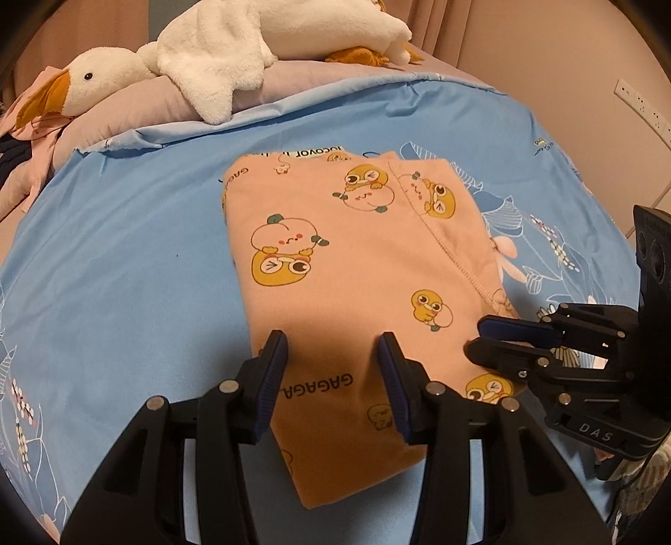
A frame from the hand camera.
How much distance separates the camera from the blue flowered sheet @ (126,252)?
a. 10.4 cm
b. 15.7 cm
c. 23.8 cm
b
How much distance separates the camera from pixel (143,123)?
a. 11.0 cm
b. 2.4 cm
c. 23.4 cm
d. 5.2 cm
c
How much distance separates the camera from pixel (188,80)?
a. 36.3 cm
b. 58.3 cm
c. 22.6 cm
c
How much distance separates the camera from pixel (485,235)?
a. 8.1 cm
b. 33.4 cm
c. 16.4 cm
c
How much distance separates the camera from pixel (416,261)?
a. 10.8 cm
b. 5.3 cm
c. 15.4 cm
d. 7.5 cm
c
